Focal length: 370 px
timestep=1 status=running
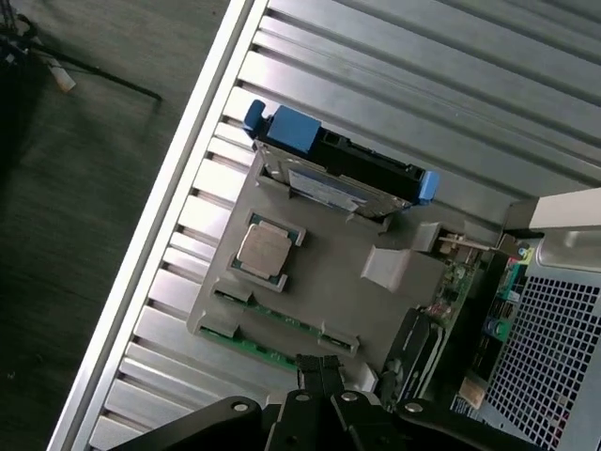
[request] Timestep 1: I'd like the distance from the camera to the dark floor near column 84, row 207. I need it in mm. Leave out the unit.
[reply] 1232
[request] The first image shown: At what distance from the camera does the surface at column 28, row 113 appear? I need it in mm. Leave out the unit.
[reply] 1260
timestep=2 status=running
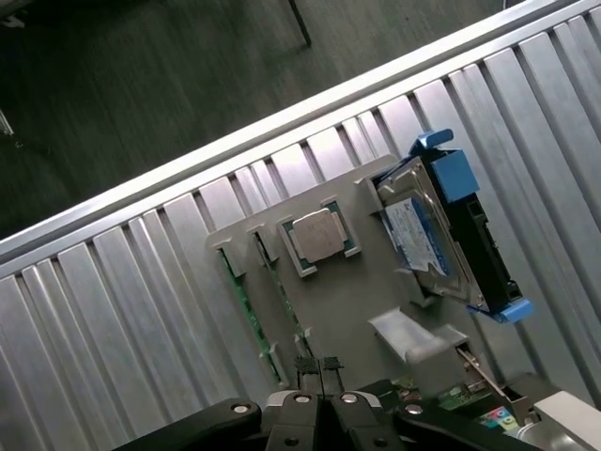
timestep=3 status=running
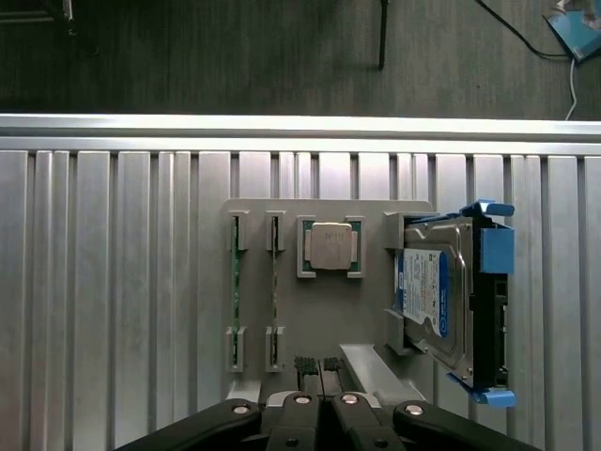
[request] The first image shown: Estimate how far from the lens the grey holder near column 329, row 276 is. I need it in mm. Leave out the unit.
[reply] 362
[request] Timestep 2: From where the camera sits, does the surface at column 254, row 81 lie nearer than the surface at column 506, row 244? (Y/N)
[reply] N
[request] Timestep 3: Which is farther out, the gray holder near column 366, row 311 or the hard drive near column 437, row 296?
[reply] gray holder
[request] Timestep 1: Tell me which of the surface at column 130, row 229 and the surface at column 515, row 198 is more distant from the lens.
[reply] surface at column 130, row 229
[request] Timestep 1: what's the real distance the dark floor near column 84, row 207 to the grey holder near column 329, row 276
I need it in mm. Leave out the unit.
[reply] 1155
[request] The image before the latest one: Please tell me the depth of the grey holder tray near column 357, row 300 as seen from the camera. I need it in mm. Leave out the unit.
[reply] 361
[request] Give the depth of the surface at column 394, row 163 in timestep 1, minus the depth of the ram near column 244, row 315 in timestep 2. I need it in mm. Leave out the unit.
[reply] -147
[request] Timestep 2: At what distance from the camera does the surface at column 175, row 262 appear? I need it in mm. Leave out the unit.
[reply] 372
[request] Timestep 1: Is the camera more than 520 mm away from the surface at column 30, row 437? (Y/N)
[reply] Y
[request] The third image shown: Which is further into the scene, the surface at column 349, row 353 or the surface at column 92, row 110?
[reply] surface at column 92, row 110
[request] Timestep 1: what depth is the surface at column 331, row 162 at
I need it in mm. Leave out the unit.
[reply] 216
